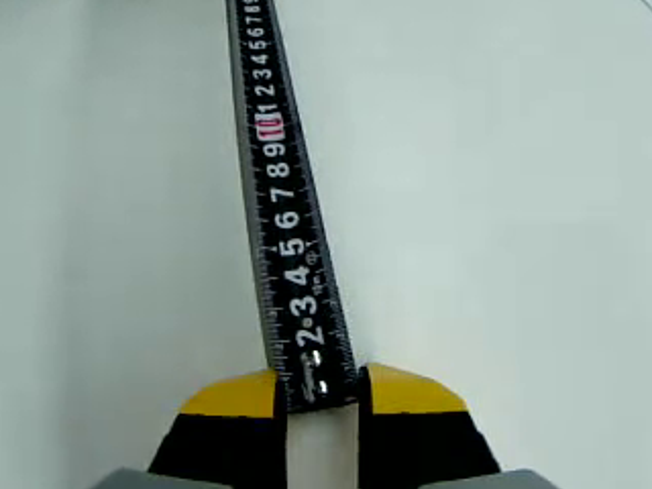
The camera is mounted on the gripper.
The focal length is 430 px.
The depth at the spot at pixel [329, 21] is 20.1 centimetres.
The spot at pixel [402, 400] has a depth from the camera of 9.5 centimetres.
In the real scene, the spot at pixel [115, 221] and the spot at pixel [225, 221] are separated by 4.7 centimetres, point to point.
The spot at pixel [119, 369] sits 13.8 centimetres from the camera.
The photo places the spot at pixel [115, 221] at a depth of 16.0 centimetres.
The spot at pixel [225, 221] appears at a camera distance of 15.9 centimetres.
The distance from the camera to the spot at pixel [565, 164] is 16.3 centimetres.
